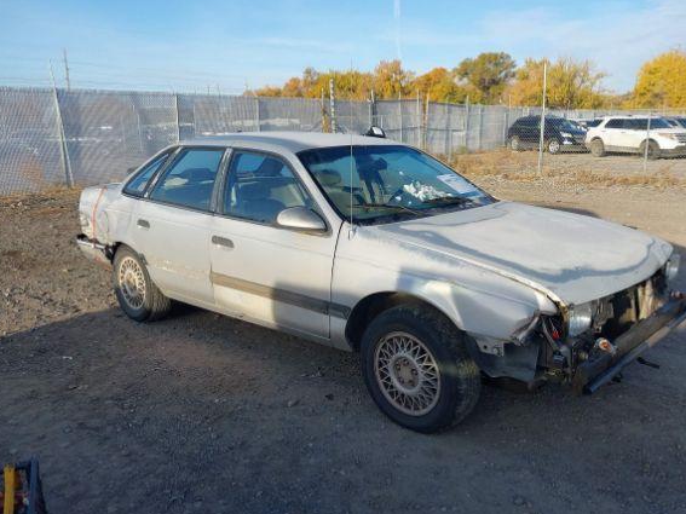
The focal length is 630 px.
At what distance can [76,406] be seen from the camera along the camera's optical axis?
13.4 feet

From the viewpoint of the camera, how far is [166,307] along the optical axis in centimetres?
545

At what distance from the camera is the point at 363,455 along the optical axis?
3.42 m

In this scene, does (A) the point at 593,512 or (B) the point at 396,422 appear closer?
(A) the point at 593,512

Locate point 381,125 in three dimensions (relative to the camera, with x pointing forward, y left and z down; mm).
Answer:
(20142, -1242, -4210)

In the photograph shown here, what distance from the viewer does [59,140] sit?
14455mm

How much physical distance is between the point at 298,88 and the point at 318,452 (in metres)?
46.0

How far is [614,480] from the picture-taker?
311 cm

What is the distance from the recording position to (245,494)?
10.2ft

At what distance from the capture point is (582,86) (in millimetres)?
47001

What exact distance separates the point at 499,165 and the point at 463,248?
1707 cm

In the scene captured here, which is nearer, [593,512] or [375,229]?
[593,512]

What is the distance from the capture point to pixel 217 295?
4.67 metres

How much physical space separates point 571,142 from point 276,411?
891 inches

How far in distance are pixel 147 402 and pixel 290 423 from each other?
102cm

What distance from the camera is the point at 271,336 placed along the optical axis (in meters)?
5.20

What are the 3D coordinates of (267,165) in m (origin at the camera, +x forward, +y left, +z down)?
(4.46, 0.53, -0.65)

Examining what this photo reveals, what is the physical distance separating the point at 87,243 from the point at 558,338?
14.8ft

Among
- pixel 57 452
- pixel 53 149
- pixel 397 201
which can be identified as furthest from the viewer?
pixel 53 149

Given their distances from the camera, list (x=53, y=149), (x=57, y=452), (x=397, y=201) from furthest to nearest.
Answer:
(x=53, y=149), (x=397, y=201), (x=57, y=452)

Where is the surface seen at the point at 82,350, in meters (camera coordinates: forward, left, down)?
(5.05, 2.07, 0.74)

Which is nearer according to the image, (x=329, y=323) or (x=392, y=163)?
(x=329, y=323)

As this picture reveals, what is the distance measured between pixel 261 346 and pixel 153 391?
0.99m
